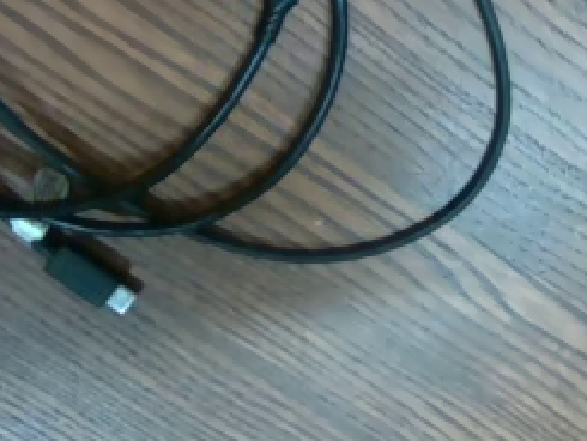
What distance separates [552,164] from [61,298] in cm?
16.4

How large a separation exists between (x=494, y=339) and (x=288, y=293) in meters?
0.073

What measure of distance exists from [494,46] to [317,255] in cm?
8.9

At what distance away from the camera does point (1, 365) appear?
267 millimetres

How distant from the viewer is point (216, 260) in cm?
26.1

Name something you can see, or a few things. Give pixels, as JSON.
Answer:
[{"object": "cables", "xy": [32, 188]}]

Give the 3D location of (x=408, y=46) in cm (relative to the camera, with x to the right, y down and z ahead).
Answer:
(3.7, -5.6, 24.8)

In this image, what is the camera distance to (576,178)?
0.254 meters

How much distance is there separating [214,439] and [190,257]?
0.063m

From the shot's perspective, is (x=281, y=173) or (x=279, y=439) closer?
(x=281, y=173)

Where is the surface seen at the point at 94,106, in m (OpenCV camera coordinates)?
(-0.058, -0.034, 0.253)

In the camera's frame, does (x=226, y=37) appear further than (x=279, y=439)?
No

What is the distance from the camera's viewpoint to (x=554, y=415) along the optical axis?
0.269m

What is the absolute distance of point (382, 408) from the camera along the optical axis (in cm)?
26.9

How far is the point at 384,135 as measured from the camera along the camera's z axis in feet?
0.830

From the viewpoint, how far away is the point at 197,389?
26.8cm

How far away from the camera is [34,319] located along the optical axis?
26.5 cm

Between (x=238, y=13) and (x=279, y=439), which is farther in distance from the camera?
(x=279, y=439)
